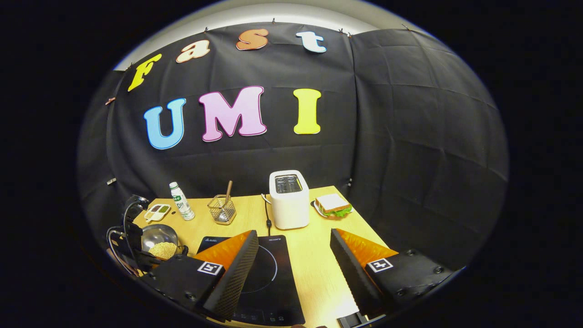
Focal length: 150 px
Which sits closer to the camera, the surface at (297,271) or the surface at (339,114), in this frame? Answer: the surface at (297,271)
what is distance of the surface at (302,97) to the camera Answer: 768 millimeters
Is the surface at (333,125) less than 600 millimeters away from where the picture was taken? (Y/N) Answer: N
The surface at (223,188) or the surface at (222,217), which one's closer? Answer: the surface at (222,217)
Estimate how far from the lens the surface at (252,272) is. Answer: 257 millimeters
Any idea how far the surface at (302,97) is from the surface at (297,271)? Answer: 916 millimeters
